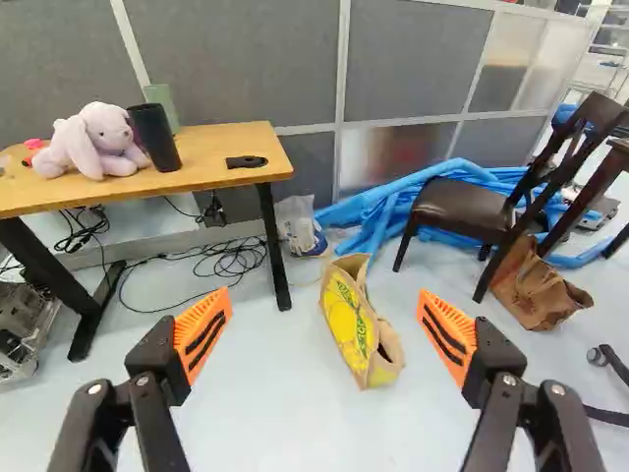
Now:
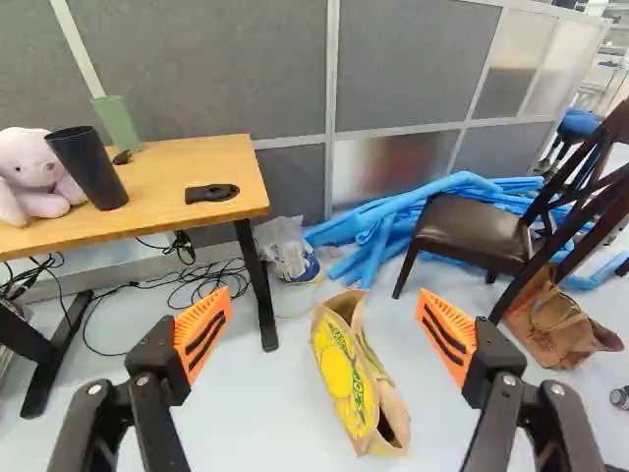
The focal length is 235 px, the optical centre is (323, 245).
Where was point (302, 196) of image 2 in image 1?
[312, 180]
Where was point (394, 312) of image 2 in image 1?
[394, 283]
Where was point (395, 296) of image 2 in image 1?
[395, 269]
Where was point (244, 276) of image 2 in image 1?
[259, 251]
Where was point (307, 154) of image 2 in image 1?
[318, 141]
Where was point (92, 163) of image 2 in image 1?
[158, 133]
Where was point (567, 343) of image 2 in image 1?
[547, 305]
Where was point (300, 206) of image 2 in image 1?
[311, 189]
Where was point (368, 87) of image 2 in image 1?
[373, 81]
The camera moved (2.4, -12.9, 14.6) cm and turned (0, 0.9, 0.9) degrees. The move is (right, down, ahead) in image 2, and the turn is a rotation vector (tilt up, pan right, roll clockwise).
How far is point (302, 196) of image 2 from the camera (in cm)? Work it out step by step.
In image 1: (312, 180)
Lens distortion: small
With the camera's turn undone = (312, 180) rotated by (0, -0.9, -0.9) degrees = (307, 180)
Shift in y = 180 - 196 = -16 px
Pixels from centre = 180 - 245 = -65 px
Depth = (focal length · move down - pixels from centre · move ahead) / shift = (235 · (-12.9) - (-65) · 14.6) / (-16) = (-3031.5 - (-949)) / (-16) = -2082.5 / (-16) = 130.2 cm
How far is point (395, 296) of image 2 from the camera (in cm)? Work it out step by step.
In image 1: (395, 269)
Lens distortion: small
With the camera's turn undone = (395, 269) rotated by (0, -0.9, -0.9) degrees = (391, 268)
Shift in y = 268 - 296 = -28 px
Pixels from centre = 268 - 245 = 23 px
Depth = (focal length · move down - pixels from centre · move ahead) / shift = (235 · (-12.9) - 23 · 14.6) / (-28) = (-3031.5 - 335.8) / (-28) = -3367.3 / (-28) = 120.3 cm
